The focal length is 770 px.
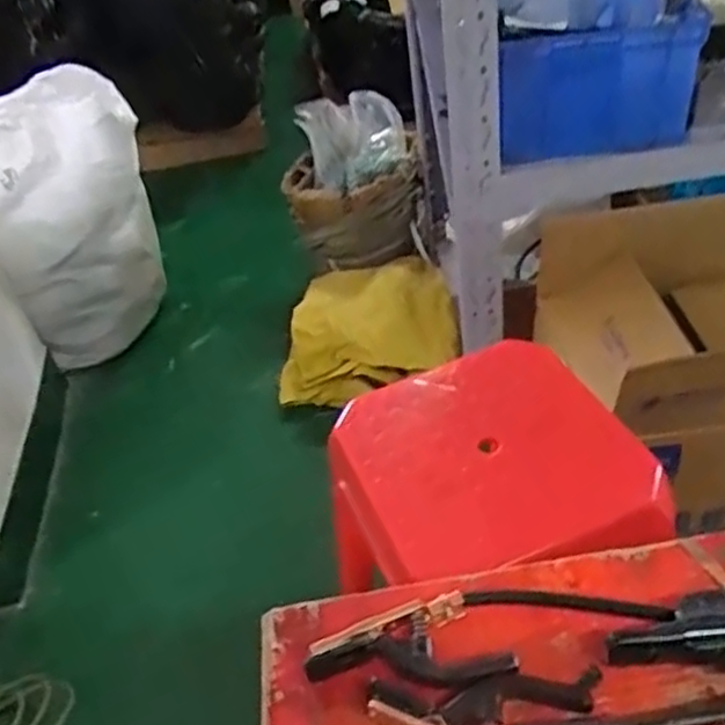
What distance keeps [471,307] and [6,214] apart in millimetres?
1021

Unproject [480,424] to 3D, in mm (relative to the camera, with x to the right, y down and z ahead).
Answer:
(136, 72, 893)

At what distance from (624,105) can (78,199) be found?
1150 mm

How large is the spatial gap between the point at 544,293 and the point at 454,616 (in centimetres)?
101.8

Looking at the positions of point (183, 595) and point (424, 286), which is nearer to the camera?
point (183, 595)

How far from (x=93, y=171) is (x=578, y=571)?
1.481 metres

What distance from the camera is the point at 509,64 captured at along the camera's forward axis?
120.2 centimetres

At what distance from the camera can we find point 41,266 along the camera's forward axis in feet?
5.746

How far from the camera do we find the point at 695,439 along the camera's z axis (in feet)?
3.680

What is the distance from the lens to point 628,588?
0.478m

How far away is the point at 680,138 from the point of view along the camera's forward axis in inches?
53.10

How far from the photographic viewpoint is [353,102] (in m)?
2.126

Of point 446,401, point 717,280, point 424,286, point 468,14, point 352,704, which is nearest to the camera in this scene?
point 352,704

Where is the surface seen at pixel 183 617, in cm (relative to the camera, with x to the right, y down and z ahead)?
(-34.0, 48.7, 146.8)

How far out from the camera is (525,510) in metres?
0.800

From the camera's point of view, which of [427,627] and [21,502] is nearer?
[427,627]

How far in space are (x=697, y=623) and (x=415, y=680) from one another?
159 millimetres

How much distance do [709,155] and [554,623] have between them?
1213 mm

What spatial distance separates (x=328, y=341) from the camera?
6.004 feet

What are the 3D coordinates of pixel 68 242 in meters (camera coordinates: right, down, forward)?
(-0.662, -0.270, 1.760)

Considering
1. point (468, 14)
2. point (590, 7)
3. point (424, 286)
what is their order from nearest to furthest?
point (468, 14) → point (590, 7) → point (424, 286)

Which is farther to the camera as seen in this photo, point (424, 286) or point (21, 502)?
point (424, 286)

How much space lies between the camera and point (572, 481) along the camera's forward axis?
2.675ft
